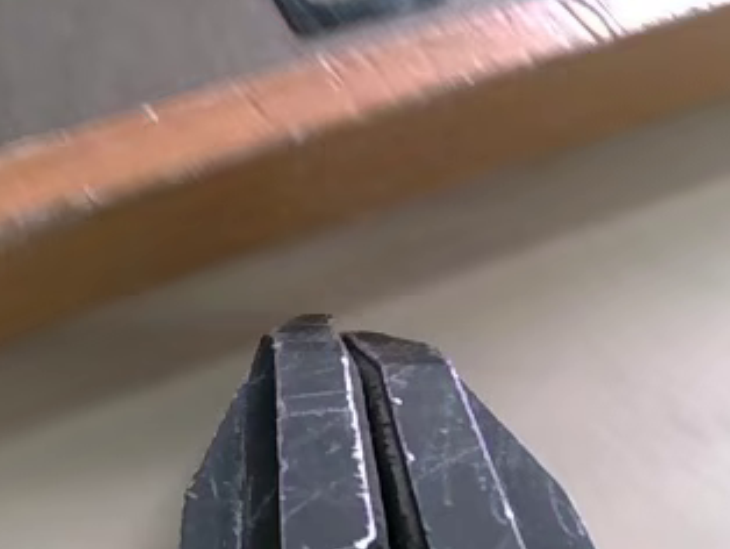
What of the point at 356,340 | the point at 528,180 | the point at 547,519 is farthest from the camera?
the point at 528,180

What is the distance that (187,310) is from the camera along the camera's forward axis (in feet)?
0.39

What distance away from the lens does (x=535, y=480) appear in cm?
7.2

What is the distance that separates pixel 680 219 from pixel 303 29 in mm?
61

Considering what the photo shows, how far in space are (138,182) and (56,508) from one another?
0.04 m

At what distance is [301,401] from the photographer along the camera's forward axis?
77mm

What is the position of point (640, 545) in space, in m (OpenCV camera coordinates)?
(0.032, 0.032, 0.108)

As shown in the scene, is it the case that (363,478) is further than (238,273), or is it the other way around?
(238,273)

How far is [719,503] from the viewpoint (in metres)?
0.11

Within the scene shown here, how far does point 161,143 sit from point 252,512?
48mm

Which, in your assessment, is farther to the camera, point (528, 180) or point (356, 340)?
point (528, 180)

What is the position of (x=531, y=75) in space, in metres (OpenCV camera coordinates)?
(0.020, -0.024, 0.114)

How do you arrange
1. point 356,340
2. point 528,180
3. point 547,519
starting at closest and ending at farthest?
point 547,519, point 356,340, point 528,180

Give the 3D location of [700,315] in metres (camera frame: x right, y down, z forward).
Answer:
(0.045, 0.006, 0.127)

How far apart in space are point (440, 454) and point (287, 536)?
0.01 m

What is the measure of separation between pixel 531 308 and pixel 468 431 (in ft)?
0.17

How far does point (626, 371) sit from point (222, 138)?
0.06m

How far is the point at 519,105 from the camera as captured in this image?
0.387ft

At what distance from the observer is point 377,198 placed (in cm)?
11.8

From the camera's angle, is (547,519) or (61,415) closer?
(547,519)

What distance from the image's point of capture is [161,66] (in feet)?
0.35

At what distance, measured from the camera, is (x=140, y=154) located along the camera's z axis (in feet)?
0.33

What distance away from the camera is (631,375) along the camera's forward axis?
0.395 feet
